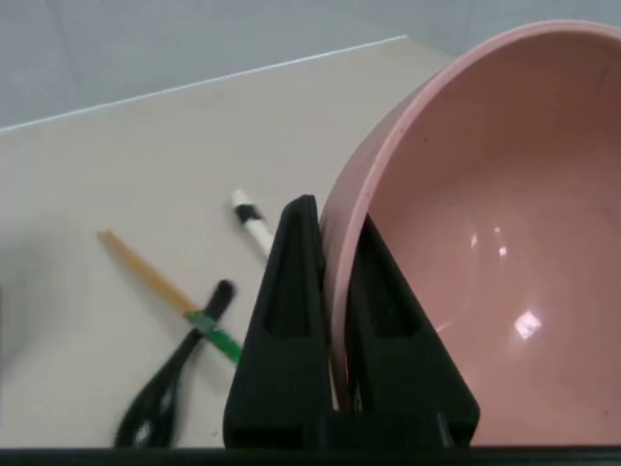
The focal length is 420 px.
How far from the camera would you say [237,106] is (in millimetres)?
647

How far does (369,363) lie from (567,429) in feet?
0.397

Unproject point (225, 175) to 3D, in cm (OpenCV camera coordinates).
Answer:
(-10.4, -7.0, 51.1)

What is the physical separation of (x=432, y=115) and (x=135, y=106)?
2.003 ft

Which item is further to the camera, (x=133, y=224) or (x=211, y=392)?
(x=133, y=224)

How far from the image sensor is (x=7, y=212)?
453 mm

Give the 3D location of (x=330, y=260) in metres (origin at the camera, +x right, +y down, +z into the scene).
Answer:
(0.004, 0.006, 0.095)

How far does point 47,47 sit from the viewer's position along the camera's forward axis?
0.551 metres

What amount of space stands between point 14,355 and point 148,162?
0.283 metres

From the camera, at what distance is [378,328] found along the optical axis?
0.271 feet

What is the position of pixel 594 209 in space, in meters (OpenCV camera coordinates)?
(0.106, -0.009, 0.159)

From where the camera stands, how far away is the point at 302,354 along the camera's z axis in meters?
0.076

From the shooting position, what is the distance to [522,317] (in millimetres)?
167

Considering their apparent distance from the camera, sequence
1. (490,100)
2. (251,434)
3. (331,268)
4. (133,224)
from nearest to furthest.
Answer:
(251,434), (331,268), (490,100), (133,224)

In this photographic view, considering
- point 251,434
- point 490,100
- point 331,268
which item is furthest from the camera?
point 490,100

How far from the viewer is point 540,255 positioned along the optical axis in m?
0.167

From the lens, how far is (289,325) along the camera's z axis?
0.083 metres

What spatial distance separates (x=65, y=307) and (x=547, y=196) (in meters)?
0.370

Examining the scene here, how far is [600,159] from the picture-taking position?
0.496 feet

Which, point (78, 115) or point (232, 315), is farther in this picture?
point (78, 115)

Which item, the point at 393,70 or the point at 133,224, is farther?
the point at 393,70

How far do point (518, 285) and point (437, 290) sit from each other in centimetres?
3.4

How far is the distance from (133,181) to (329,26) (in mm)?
482
